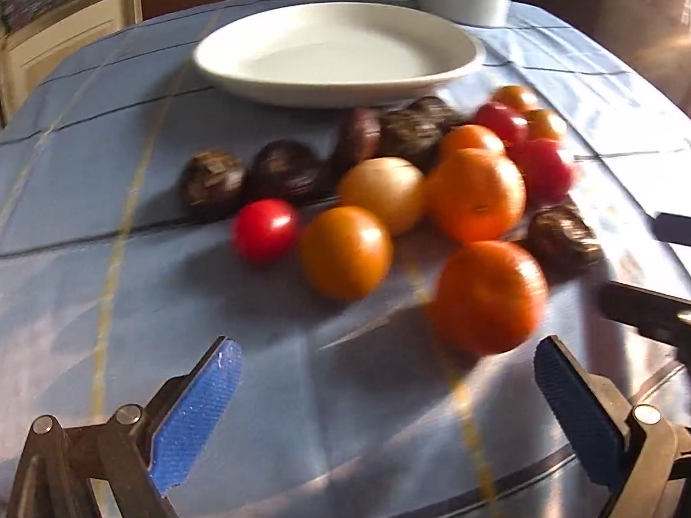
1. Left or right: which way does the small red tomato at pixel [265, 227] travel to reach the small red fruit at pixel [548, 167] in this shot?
right
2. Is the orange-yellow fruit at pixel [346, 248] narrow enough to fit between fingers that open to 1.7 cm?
no
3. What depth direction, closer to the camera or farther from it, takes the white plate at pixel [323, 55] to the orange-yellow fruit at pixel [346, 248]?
closer
